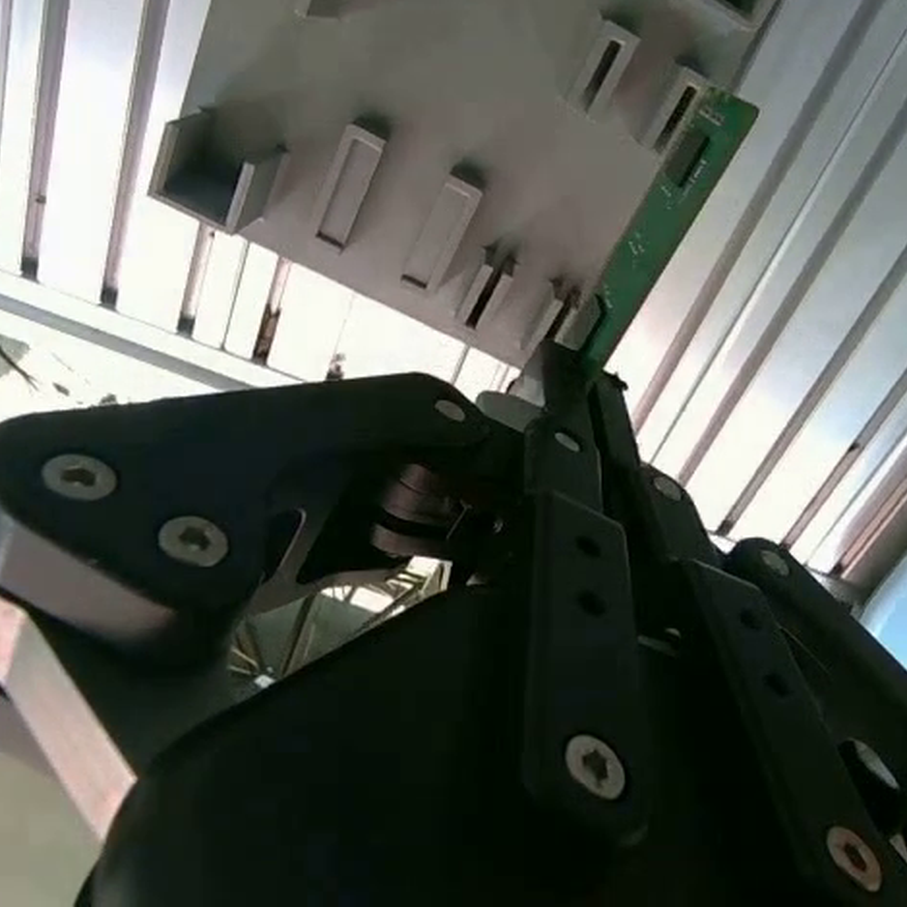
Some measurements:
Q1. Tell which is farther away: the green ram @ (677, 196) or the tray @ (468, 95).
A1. the tray

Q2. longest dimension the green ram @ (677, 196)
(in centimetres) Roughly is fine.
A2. 6 centimeters

